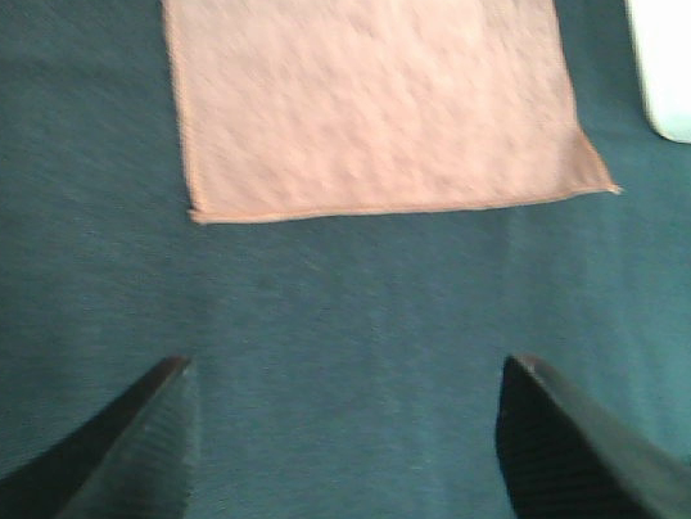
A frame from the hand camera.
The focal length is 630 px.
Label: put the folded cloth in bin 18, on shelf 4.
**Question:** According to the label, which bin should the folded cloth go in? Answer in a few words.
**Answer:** Bin 18

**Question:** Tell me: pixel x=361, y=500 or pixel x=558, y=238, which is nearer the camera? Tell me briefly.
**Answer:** For pixel x=361, y=500 versus pixel x=558, y=238, closer to the camera is pixel x=361, y=500.

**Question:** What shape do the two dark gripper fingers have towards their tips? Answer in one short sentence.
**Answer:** They taper to narrow, blunt tips.

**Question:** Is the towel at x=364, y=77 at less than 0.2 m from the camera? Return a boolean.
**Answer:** false

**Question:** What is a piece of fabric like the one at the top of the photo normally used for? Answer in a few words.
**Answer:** Wiping or drying things

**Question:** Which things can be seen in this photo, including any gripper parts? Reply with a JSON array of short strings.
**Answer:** ["pink-orange cloth", "dark blue-green surface", "white object at the edge", "two dark gripper fingers"]

